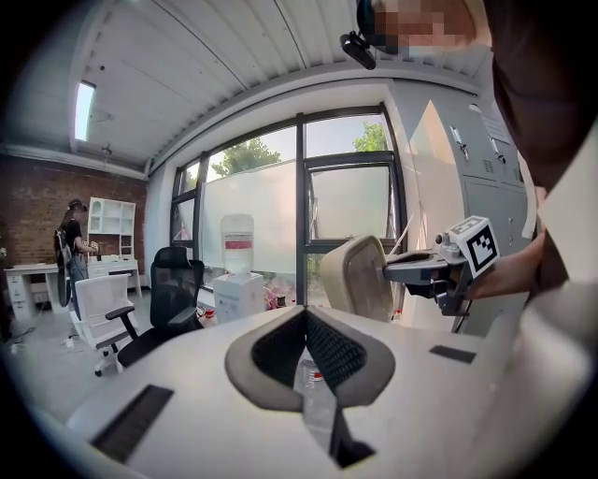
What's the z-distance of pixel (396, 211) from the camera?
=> 1.11 metres
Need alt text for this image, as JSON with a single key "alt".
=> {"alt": "Fisheye view of a workspace with office chairs, large windows, grey lockers and a person holding a gripper"}
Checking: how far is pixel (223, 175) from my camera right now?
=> 1.84 metres
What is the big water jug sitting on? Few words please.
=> A white dispenser or box
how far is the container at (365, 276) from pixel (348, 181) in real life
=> 1.36 metres
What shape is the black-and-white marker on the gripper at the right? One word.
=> Square
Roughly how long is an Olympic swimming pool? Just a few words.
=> 50 metres long
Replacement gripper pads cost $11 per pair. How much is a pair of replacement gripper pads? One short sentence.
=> A pair costs $11.
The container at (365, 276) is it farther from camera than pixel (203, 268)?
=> nope
